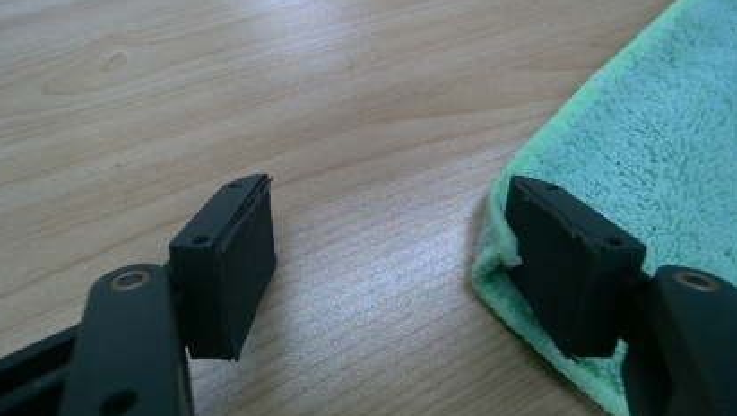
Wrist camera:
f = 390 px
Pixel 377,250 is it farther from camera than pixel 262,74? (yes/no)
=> No.
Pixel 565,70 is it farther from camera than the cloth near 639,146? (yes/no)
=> Yes.
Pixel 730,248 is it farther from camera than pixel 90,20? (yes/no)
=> No.
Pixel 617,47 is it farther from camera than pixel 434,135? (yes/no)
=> Yes.
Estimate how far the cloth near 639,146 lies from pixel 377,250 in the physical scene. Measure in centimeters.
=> Best guess: 8.3 cm.
